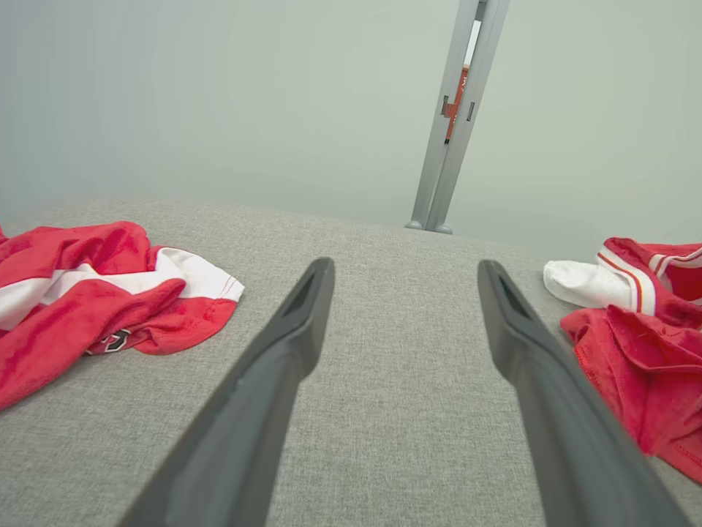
Question: Can you estimate how far the point at (423, 260) is from the point at (689, 373) in cm? Roughly is fine.
Answer: about 23cm

Question: At what distance from the camera does the point at (177, 124) appear in cm? Roughly is fine.
Answer: about 67cm

Question: depth of the point at (618, 405)
Report lengths in cm. Roughly is fine.
Answer: about 21cm

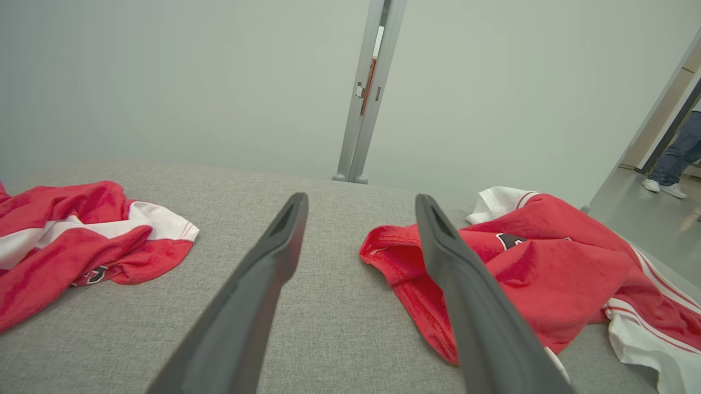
Question: Can you estimate how far the point at (258, 294) is from the point at (305, 299) in cm? Roughly is fine.
Answer: about 18cm

Question: At what distance from the camera does the point at (258, 294) appear in cm? Roughly is fine.
Answer: about 6cm

Question: depth of the point at (296, 209)
Report lengths in cm. Roughly is fine.
Answer: about 9cm

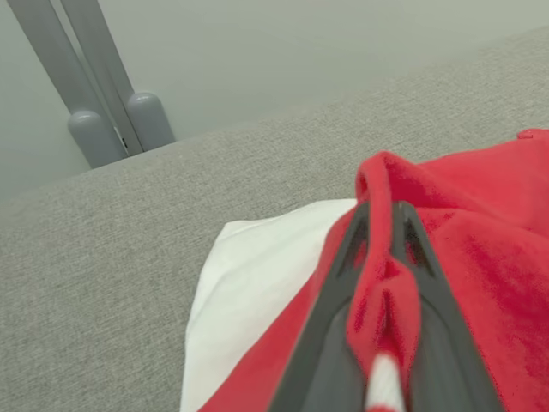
Question: Can you estimate how far the point at (532, 16) is from the point at (108, 121) in cm? Roughly is fine.
Answer: about 84cm

Question: At what distance from the camera does the point at (63, 203) appear in cm? Roughly is fine.
Answer: about 28cm

Question: depth of the point at (413, 142)
Report lengths in cm. Roughly is fine.
Answer: about 27cm

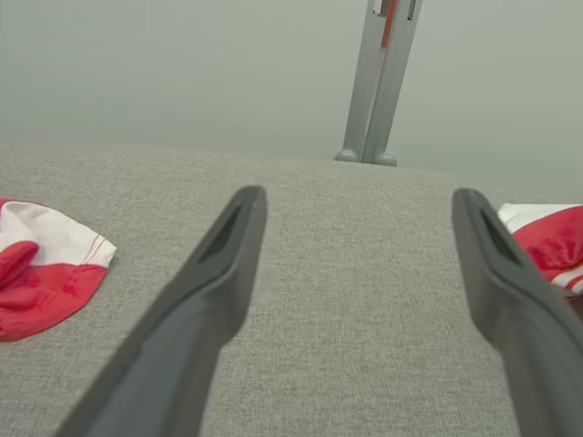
Question: Can you estimate how far the point at (71, 27) is from the point at (311, 335) in cm? Roughly is fine.
Answer: about 61cm

Question: At what distance from the camera does the point at (32, 332) appear in cm? Roughly is fine.
Answer: about 25cm

Question: depth of the point at (71, 267)
Report lengths in cm. Roughly is fine.
Answer: about 28cm

